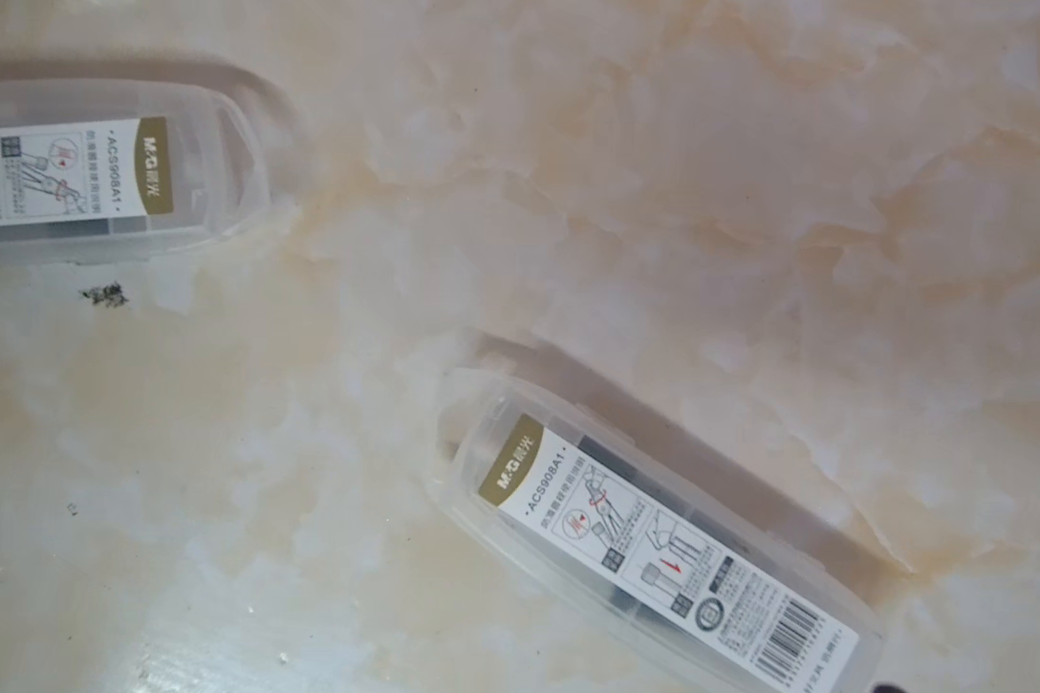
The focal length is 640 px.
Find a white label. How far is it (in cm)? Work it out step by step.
Pixel: (568, 499)
Edge pixels: (501, 453), (839, 677)
Apparent size = sqrt((839 - 501)**2 + (677 - 453)**2) = 405 px
Physical size ~ 11.3 cm
Depth = focal length * physical size / apparent size = 640 * 11.3 / 405 = 17.9 cm
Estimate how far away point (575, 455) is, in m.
0.180
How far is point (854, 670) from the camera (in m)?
0.185
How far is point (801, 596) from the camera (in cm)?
18.3
